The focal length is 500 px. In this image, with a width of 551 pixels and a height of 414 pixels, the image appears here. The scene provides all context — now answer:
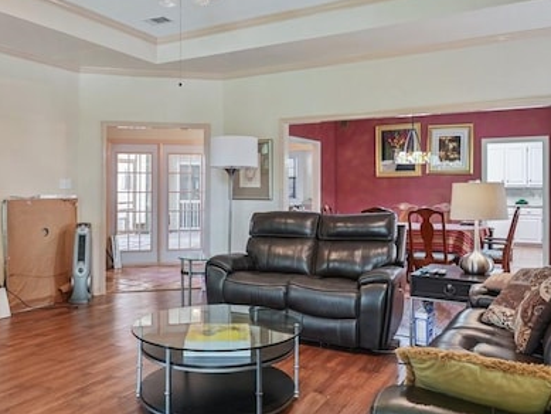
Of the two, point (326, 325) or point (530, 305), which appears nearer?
point (530, 305)

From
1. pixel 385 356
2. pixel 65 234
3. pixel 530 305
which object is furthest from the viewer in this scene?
pixel 65 234

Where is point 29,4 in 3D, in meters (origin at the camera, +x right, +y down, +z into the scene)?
(-2.08, -1.71, 4.05)

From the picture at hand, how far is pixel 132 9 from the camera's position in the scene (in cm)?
447

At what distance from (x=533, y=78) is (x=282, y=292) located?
2987 mm

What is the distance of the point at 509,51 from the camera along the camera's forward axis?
188 inches

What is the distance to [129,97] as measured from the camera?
5.96 metres

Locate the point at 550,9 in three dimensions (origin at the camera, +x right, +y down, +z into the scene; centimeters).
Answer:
(210, -153, 401)

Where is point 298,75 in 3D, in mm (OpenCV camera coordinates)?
(254, -1531, 5858)

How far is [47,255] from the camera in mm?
5311

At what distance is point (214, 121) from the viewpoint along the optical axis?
6.34 meters

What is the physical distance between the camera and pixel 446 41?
4892 mm

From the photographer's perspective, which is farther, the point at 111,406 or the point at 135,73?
the point at 135,73

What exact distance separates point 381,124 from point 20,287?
23.0ft

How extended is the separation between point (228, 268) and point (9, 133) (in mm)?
2738

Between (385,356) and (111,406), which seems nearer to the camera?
(111,406)

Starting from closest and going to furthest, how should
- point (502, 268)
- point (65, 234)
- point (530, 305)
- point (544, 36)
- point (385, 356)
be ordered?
point (530, 305)
point (385, 356)
point (544, 36)
point (65, 234)
point (502, 268)

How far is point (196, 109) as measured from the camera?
6255mm

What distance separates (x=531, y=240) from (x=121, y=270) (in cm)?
745

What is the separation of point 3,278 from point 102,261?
3.94ft

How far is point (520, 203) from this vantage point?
9.68m

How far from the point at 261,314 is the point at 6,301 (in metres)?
2.88

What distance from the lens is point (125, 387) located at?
122 inches
